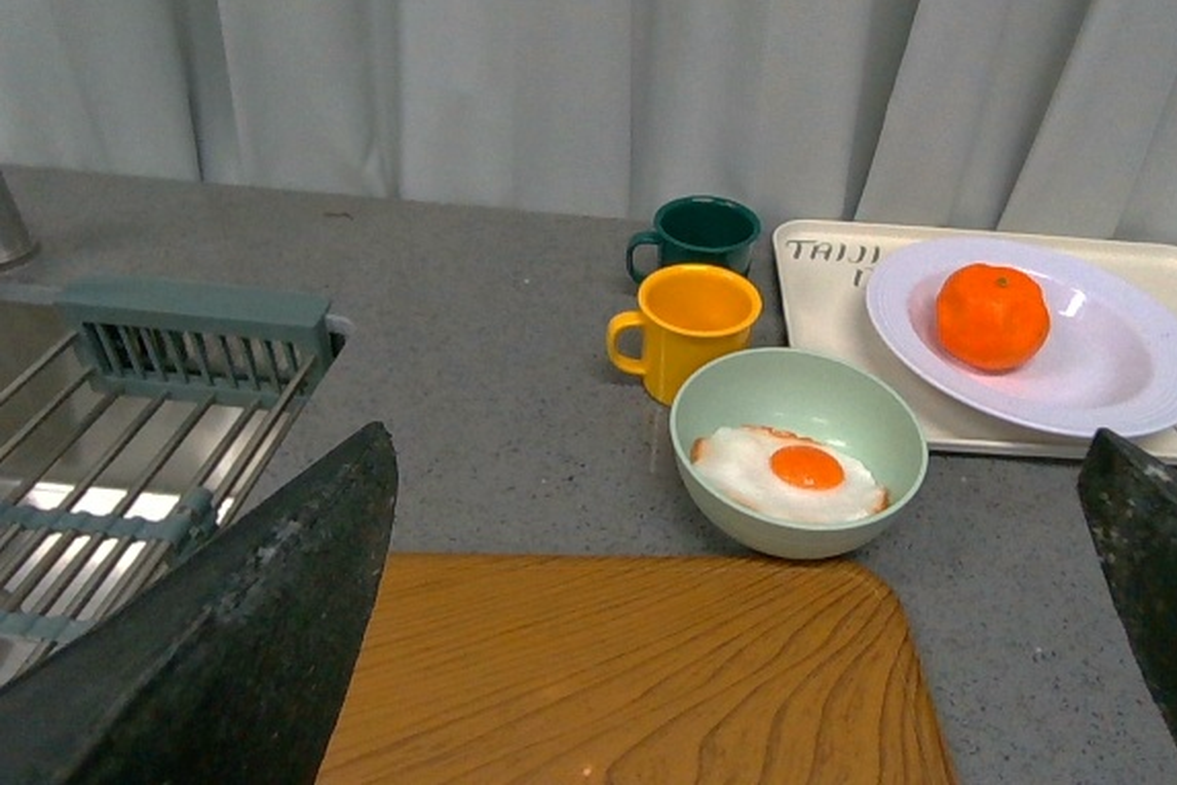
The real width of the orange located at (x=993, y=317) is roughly 2.8 in.
